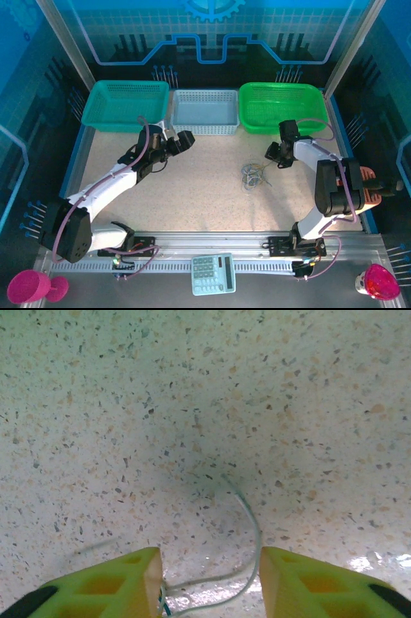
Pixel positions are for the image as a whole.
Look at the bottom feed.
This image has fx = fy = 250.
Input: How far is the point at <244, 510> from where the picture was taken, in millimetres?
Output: 112 millimetres
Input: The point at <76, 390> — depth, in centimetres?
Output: 12.2 centimetres
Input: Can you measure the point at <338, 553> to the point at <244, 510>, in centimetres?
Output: 4.3 centimetres
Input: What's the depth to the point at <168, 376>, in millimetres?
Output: 110 millimetres
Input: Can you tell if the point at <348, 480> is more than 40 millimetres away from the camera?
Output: Yep
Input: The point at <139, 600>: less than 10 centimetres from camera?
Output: Yep
